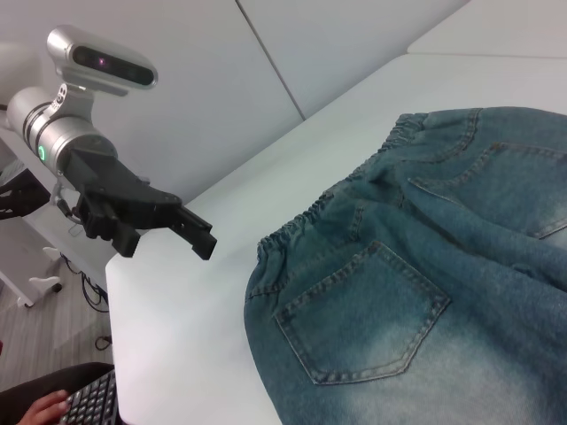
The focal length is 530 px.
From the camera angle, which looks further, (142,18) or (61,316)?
(61,316)

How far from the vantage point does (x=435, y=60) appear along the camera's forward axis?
2.675 ft

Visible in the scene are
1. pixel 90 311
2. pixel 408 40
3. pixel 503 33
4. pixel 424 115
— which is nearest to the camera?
pixel 424 115

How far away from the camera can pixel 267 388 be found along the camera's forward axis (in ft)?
1.417

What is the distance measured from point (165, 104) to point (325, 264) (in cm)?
41.1

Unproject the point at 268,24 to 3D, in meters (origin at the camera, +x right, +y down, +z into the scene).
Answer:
(-0.030, -0.287, 0.815)

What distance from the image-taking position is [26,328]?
3.082 metres

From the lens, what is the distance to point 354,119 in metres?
0.795

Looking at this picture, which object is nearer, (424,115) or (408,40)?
(424,115)

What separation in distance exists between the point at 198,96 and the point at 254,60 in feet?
0.341

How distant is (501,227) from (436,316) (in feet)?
0.282

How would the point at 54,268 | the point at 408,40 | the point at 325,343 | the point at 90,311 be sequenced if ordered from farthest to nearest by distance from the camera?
1. the point at 54,268
2. the point at 90,311
3. the point at 408,40
4. the point at 325,343

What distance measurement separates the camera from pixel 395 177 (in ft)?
1.832

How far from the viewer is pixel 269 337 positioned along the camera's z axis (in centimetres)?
47.9

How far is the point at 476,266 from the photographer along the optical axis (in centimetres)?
40.3

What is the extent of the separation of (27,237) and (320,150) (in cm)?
320.8

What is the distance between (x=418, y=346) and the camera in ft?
1.267

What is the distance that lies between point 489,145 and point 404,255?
0.152 m

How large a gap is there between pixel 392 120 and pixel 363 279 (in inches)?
12.41

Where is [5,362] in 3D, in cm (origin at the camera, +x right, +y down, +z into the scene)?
(-148.0, 77.8, 282.9)

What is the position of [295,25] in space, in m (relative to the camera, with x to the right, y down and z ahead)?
(0.010, -0.291, 0.831)

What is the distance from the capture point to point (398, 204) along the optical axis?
0.530 metres

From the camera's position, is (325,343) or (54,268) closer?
(325,343)
